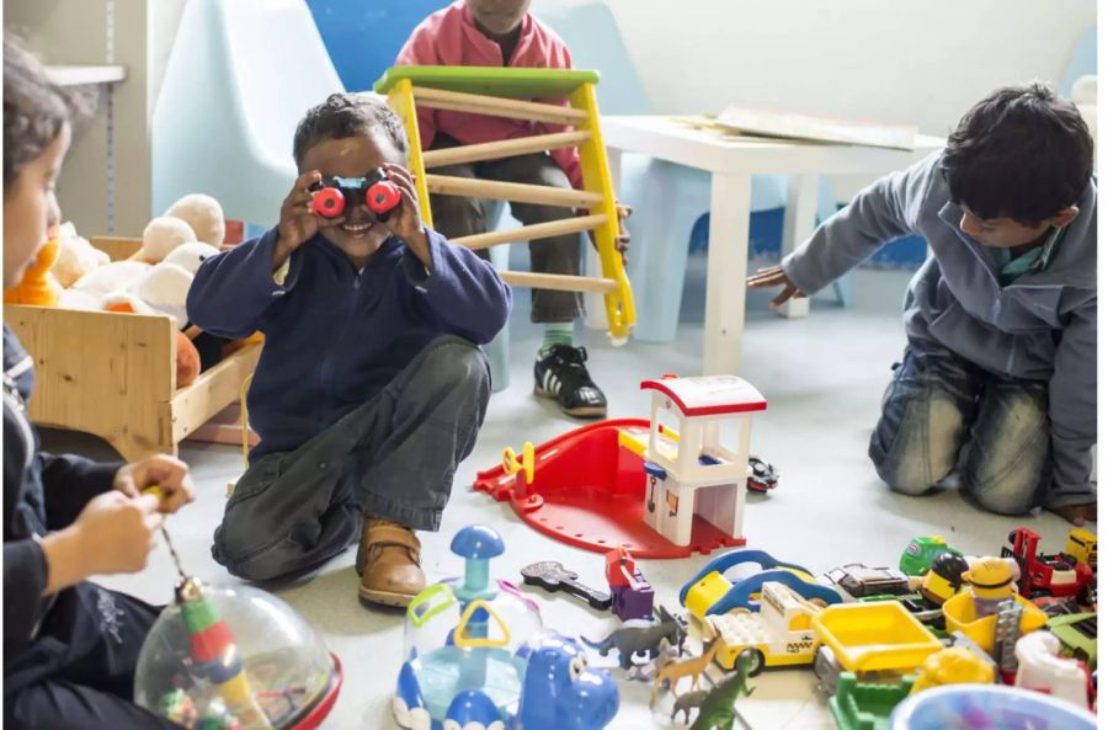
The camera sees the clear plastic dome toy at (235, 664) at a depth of 239.1 cm.
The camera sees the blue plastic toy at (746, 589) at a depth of 286.4 cm.
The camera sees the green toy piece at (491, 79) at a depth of 376.2 cm.
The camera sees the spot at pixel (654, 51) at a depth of 521.7 cm.
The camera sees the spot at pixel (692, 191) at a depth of 436.1 cm.
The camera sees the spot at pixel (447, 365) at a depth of 296.4 cm.
